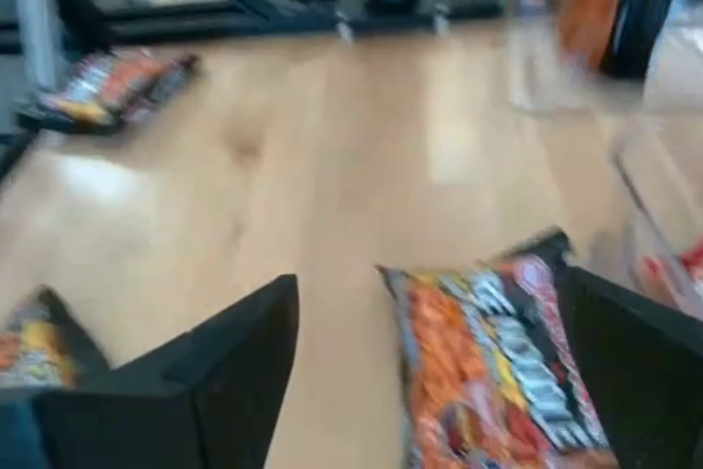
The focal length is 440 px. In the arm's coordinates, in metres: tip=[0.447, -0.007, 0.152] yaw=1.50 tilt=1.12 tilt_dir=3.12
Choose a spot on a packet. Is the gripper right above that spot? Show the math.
Packet: at (491, 360)
Spot straight below the gripper: (427, 452)
Offset right in the image ≈ 0.034 m
Offset up in the image ≈ 0.040 m
Image right, in the arm's axes = (cos(yaw), sin(yaw)) = (cos(1.50), sin(1.50)) = (0.071, 0.997)
Image up, in the arm's axes = (-sin(yaw), cos(yaw)) = (-0.997, 0.071)
Move = offset right × image right + offset up × image up = 0.034 × (0.071, 0.997) + 0.040 × (-0.997, 0.071) = (-0.037, 0.037) m
Goal = tip + move = (0.447, -0.007) + (-0.037, 0.037) = (0.410, 0.030) m
Length of the move = √((-0.037)² + 0.037²) = 0.052 m
Lined up (within 0.02 m)? 0.052 ≥ 0.02, so no
